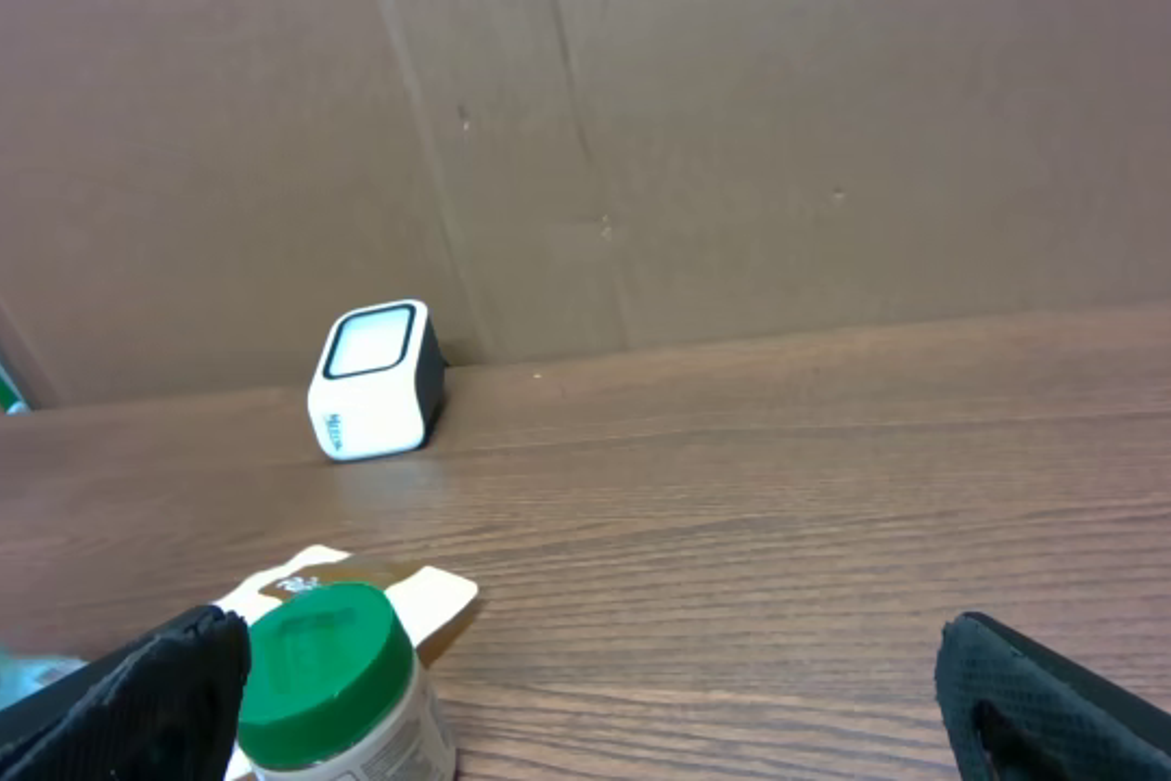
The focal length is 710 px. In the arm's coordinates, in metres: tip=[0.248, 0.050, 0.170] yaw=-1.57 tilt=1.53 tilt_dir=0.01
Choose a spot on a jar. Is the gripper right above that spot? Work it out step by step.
Jar: pixel (339, 708)
Where the gripper would land: below the picture
Offset right in the picture ≈ -0.113 m
Offset up in the picture ≈ 0.091 m
Picture right, in the arm's axes = (cos(yaw), sin(yaw)) = (cos(-1.57), sin(-1.57)) = (0.001, -1.000)
Picture up, in the arm's axes = (-sin(yaw), cos(yaw)) = (1.000, 0.001)
Move = offset right · picture right + offset up · picture up = -0.113 · (0.001, -1.000) + 0.091 · (1.000, 0.001) = (0.091, 0.113) m
Goal = tip + move = (0.248, 0.050) + (0.091, 0.113) = (0.339, 0.163) m
Length of the move = √(0.091² + 0.113²) = 0.145 m
Lined up (within 0.02 m)? 0.145 ≥ 0.02, so no
